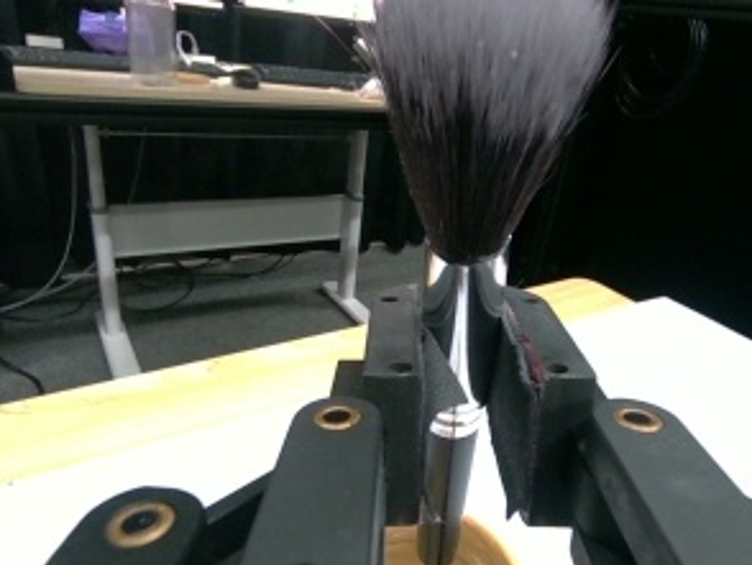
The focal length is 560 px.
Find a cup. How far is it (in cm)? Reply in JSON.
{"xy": [152, 26], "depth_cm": 97.1}
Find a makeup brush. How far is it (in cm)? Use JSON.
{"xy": [484, 157], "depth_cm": 7.6}
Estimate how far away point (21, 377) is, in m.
1.42
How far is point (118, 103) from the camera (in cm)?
88.2
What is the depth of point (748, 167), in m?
1.17
